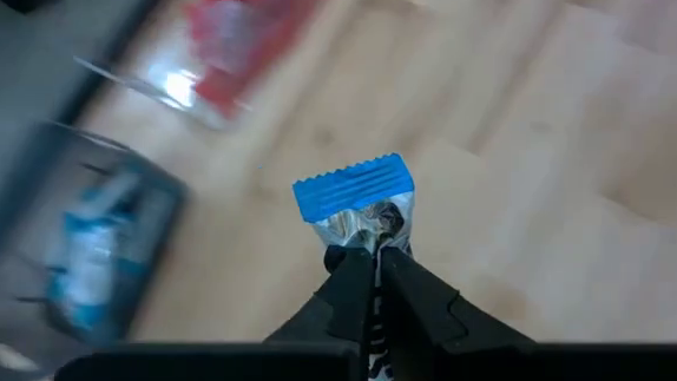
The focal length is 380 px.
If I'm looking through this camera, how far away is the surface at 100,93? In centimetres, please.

42.3 cm.

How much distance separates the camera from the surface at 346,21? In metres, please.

0.365 m.

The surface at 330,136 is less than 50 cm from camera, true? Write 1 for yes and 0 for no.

1

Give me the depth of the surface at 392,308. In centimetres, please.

8.5 cm.

